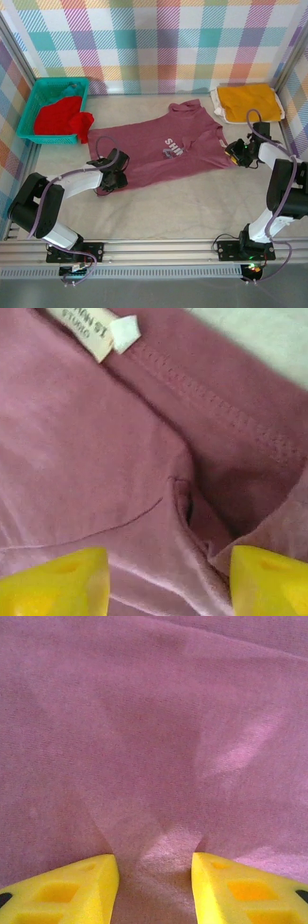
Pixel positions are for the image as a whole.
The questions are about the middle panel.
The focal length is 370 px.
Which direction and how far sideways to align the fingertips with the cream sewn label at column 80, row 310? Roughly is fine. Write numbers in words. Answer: Left by three centimetres.
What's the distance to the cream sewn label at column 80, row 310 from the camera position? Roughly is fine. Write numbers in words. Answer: Thirteen centimetres.
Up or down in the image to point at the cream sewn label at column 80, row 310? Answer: Up.
